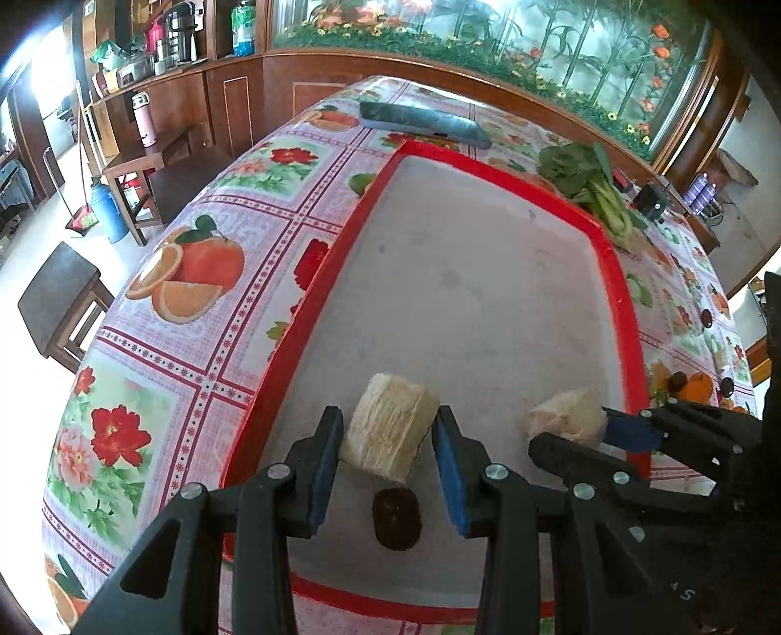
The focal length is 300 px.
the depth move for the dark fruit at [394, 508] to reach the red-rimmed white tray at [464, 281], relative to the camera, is farther
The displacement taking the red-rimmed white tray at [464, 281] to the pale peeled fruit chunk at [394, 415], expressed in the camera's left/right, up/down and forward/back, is 47 mm left, 63 mm down and 79 mm back.
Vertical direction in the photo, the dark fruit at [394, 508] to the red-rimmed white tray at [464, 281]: up.
